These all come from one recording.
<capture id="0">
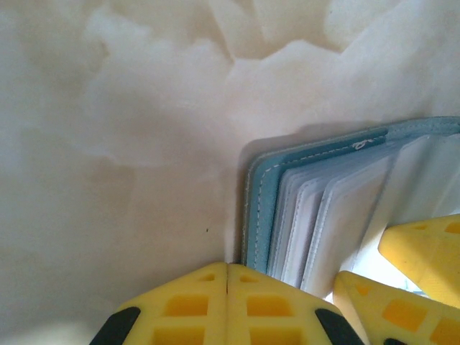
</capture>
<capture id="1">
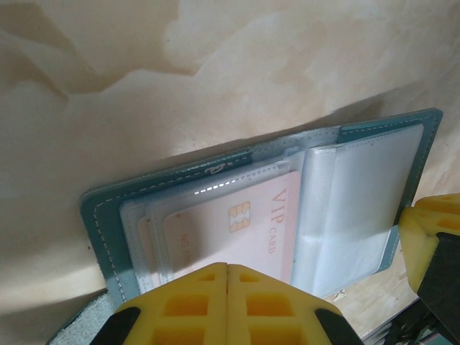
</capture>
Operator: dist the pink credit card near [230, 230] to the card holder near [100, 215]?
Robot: About 4.4 cm
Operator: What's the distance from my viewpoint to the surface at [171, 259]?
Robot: About 9.7 cm
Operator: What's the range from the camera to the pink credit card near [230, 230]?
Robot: About 10.4 cm
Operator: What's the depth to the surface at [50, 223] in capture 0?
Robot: About 6.1 cm
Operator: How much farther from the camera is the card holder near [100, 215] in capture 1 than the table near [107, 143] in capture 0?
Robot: 2.4 cm
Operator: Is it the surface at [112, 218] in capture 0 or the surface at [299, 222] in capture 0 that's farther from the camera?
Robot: The surface at [299, 222] in capture 0
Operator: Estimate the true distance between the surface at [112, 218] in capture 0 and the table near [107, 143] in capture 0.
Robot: About 1.9 cm
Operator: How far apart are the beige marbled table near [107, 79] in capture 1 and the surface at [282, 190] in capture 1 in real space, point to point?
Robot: About 7.1 cm
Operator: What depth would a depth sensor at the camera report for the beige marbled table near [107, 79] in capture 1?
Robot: About 7.2 cm
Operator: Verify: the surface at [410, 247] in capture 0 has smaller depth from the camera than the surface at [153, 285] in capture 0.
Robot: Nope
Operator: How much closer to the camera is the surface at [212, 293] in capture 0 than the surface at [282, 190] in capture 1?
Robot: 3.7 cm
